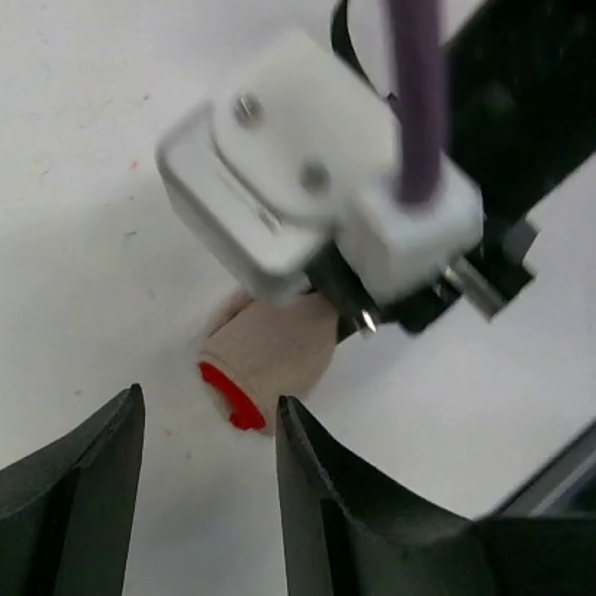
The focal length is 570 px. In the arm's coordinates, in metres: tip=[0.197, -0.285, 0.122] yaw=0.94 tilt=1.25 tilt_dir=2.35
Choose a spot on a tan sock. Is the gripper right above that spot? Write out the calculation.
Tan sock: pixel (266, 353)
Where the gripper would land: (110, 454)
Error right in the picture ≈ 0.051 m
Error up in the picture ≈ 0.041 m
Picture right, in the arm's axes = (cos(yaw), sin(yaw)) = (cos(0.94), sin(0.94)) = (0.590, 0.808)
Picture up, in the arm's axes = (-sin(yaw), cos(yaw)) = (-0.808, 0.590)
Move = error right × picture right + error up × picture up = 0.051 × (0.590, 0.808) + 0.041 × (-0.808, 0.590) = (-0.003, 0.065) m
Goal = tip + move = (0.197, -0.285) + (-0.003, 0.065) = (0.194, -0.220) m
Length of the move = √((-0.003)² + 0.065²) = 0.065 m
Lined up (within 0.02 m)? 0.065 ≥ 0.02, so no
